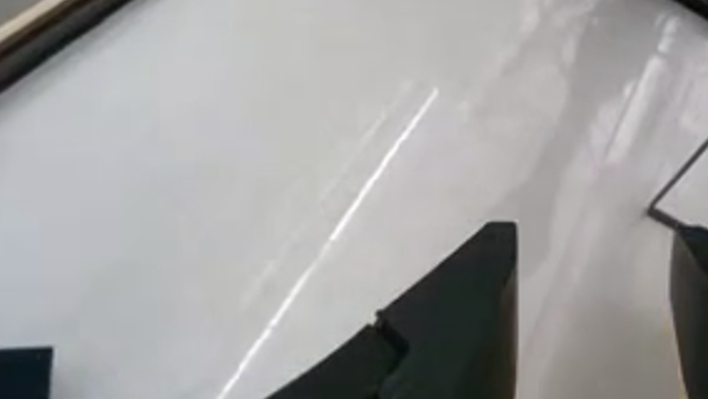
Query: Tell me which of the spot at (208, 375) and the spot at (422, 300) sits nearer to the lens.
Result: The spot at (422, 300) is closer to the camera.
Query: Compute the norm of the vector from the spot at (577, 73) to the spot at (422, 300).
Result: roughly 663 mm
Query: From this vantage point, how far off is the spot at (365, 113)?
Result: It's about 642 mm away.
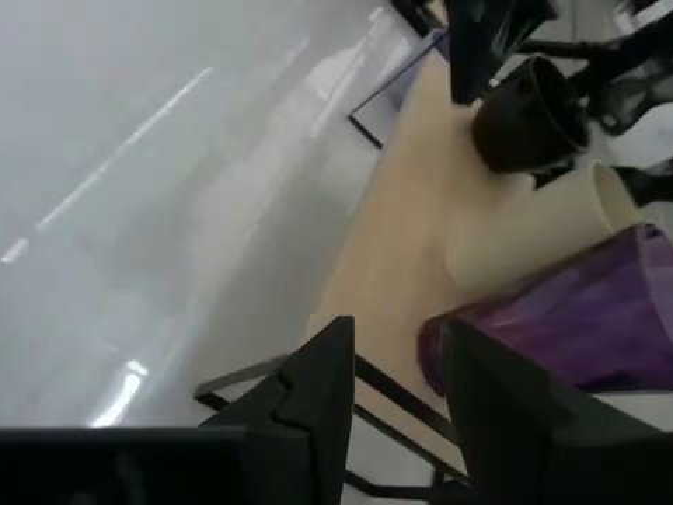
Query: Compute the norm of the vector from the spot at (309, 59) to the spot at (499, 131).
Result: roughly 242 mm
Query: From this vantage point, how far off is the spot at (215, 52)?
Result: It's about 453 mm away.
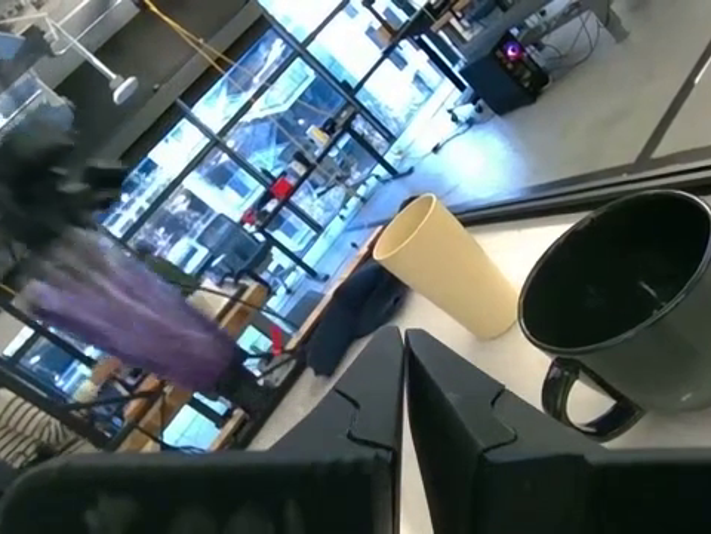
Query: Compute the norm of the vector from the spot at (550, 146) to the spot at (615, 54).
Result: roughly 848 mm
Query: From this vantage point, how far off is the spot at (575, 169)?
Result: It's about 2473 mm away.
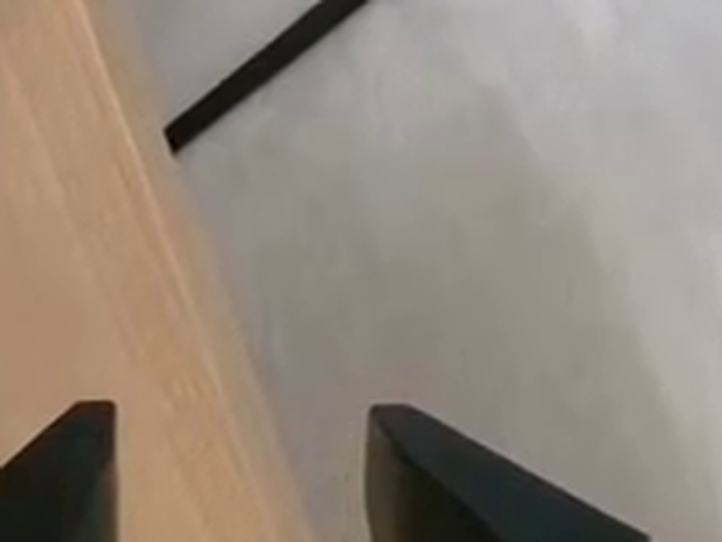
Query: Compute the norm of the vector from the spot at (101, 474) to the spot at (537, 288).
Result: roughly 262 mm
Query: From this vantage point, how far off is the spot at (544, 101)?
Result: It's about 339 mm away.
